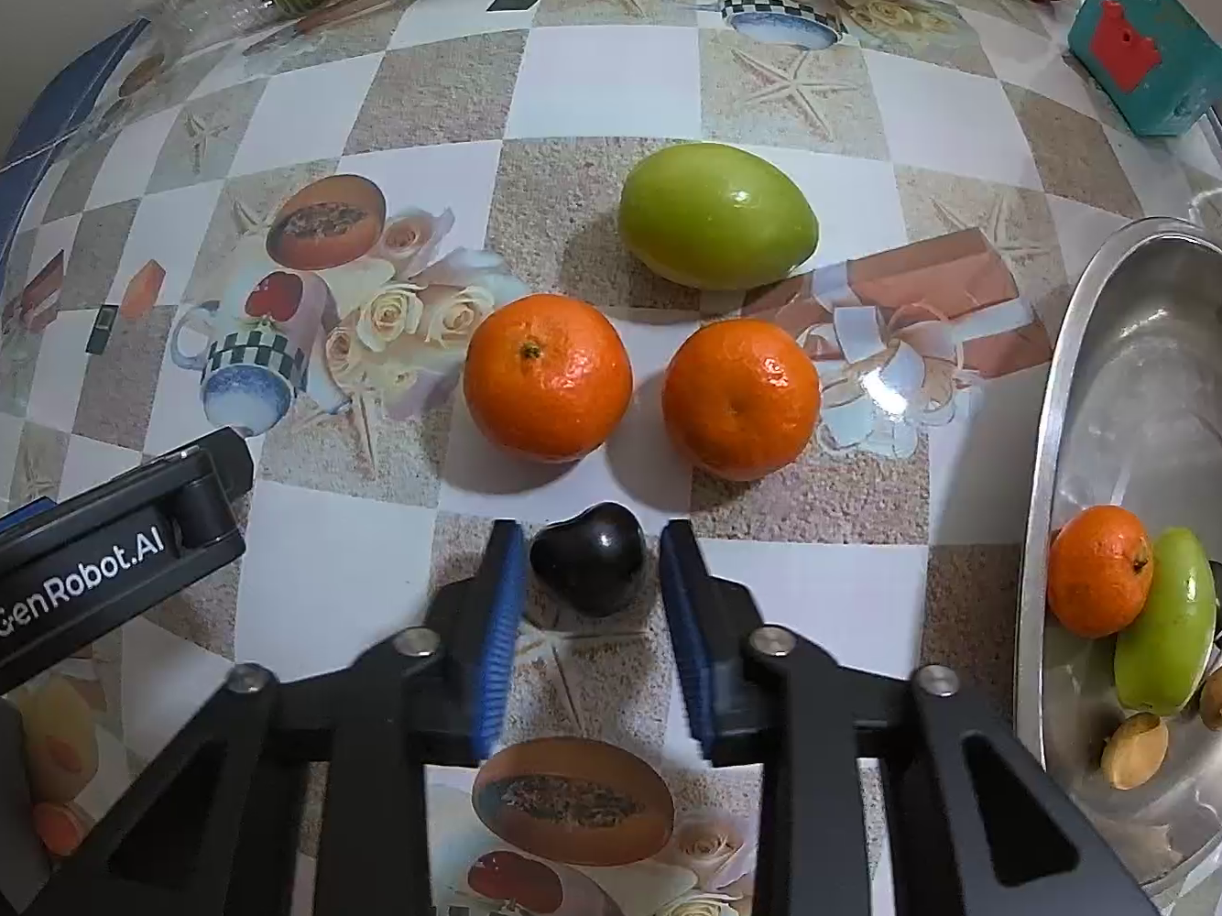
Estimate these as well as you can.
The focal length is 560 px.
[INFO] the tangerine at 544,376 ↔ the small dark fruit at 585,558 distance: 4 cm.
[INFO] estimated depth of the tangerine at 544,376: 12 cm.
[INFO] true width of the tangerine at 544,376: 4 cm.
[INFO] the green fruit at 707,215 camera depth: 13 cm.
